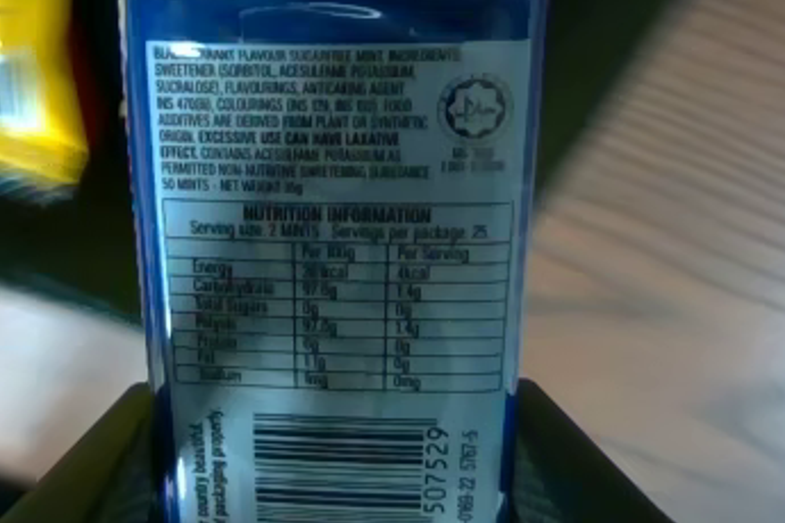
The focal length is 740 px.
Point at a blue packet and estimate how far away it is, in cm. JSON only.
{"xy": [335, 89], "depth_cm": 6.6}
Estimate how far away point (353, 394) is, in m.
0.07
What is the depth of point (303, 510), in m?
0.08
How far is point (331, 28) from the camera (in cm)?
6.5
